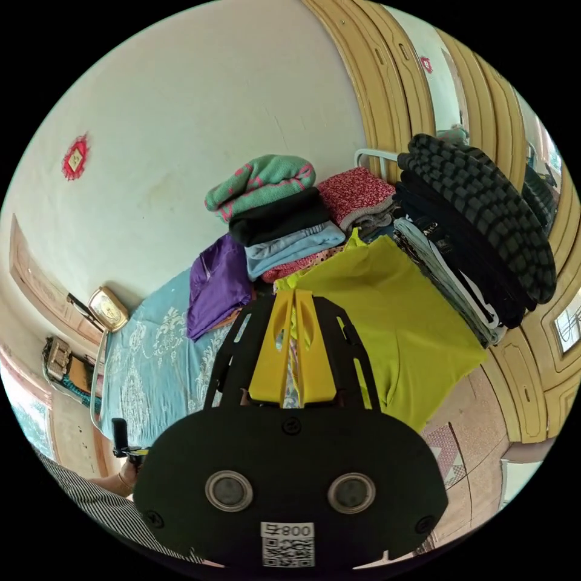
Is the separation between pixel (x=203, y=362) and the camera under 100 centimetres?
Yes
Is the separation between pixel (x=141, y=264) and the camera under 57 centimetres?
No
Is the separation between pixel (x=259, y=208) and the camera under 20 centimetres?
No
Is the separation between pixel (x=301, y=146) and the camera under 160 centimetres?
Yes
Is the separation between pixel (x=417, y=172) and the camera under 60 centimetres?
Yes
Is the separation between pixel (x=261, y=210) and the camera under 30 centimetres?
No
